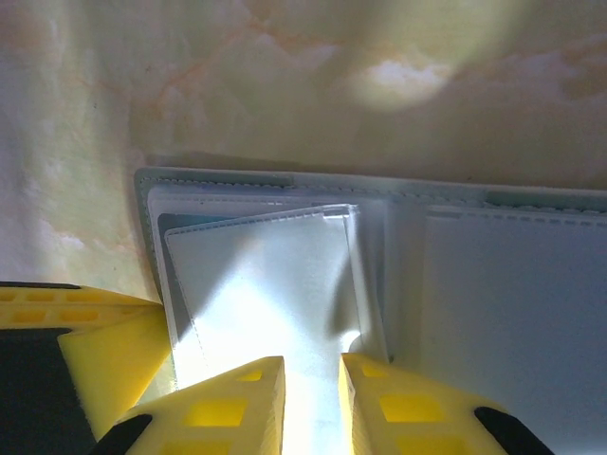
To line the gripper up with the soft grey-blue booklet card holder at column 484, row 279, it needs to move three centimetres to the right.
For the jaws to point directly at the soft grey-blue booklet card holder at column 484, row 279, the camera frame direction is up.
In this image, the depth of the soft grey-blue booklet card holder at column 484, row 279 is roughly eight centimetres.
